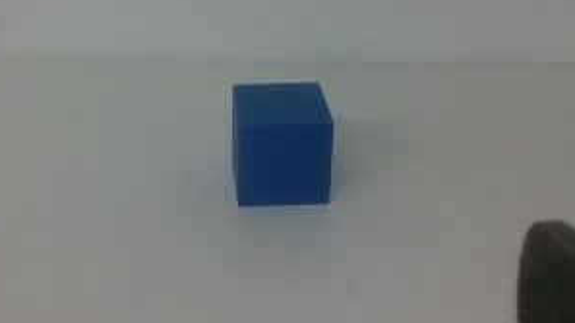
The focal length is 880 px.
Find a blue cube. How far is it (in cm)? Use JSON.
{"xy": [281, 111], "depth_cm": 45.4}
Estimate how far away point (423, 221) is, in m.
0.458
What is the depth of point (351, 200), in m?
0.474
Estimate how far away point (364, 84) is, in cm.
60.0
